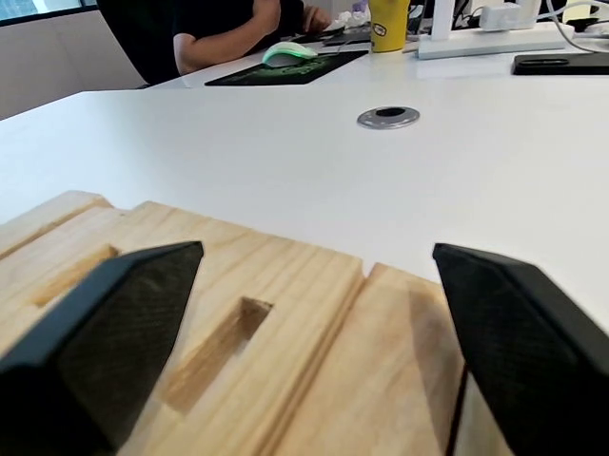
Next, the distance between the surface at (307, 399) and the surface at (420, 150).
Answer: 20.3 cm.
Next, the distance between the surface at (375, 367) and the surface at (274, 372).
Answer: 2.7 cm.
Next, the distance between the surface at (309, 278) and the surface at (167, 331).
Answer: 4.8 cm.
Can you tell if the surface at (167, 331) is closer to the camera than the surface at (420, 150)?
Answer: Yes.
